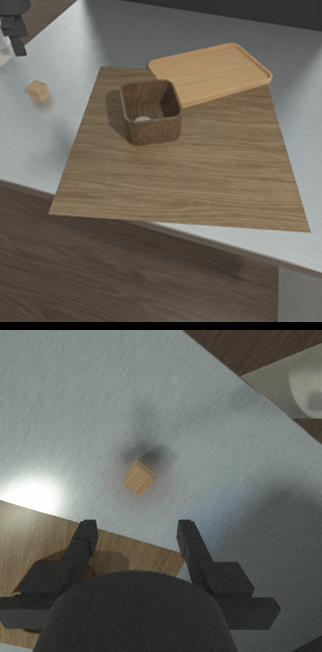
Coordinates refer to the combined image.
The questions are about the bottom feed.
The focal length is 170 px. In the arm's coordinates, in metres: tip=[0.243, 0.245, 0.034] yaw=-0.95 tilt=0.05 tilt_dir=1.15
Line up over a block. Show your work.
Block: at (138, 478)
Spot straight below the gripper: (139, 485)
Offset right in the picture ≈ -0.001 m
Offset up in the picture ≈ 0.011 m
Picture right, in the arm's axes = (cos(yaw), sin(yaw)) = (cos(-0.95), sin(-0.95)) = (0.582, -0.813)
Picture up, in the arm's axes = (-sin(yaw), cos(yaw)) = (0.813, 0.582)
Move = offset right × picture right + offset up × picture up = -0.001 × (0.582, -0.813) + 0.011 × (0.813, 0.582) = (0.008, 0.007) m
Goal = tip + move = (0.243, 0.245) + (0.008, 0.007) = (0.251, 0.252) m
Distance to move = √(0.008² + 0.007²) = 0.011 m
Lined up before the move (within 0.02 m)? 0.011 < 0.02, so yes
